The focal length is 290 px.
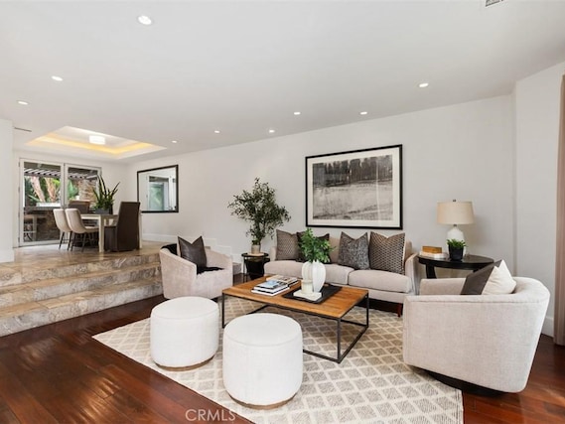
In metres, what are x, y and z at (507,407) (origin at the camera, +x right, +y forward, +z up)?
(1.52, 2.01, -1.32)

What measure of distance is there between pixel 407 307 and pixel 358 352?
746 millimetres

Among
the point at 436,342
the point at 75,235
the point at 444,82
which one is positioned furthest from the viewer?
the point at 75,235

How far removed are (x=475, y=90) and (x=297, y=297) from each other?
10.7 ft

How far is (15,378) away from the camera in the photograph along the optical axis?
85.6 inches

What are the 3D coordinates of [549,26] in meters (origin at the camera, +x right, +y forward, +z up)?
(2.10, 2.36, 1.47)

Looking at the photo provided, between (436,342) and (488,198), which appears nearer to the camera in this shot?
(436,342)

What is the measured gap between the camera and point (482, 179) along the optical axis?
3.89 m

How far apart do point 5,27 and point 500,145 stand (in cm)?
520

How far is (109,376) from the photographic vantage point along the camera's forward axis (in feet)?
7.30

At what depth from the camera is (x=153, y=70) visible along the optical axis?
2857mm

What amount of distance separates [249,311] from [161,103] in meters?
2.96

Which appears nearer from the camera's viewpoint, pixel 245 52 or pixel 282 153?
pixel 245 52

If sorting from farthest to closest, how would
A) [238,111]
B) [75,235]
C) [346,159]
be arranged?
[75,235]
[346,159]
[238,111]

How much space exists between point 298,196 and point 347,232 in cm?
114

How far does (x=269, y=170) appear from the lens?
5.72 m

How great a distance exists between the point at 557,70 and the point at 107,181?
9.19 metres

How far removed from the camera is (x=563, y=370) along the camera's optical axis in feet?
8.13

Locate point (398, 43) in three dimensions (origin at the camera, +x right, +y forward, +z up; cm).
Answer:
(99, 251, 145)

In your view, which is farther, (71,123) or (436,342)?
(71,123)

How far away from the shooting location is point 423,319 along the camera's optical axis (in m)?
2.21

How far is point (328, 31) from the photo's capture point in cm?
230

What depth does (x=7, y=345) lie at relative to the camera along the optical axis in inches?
107
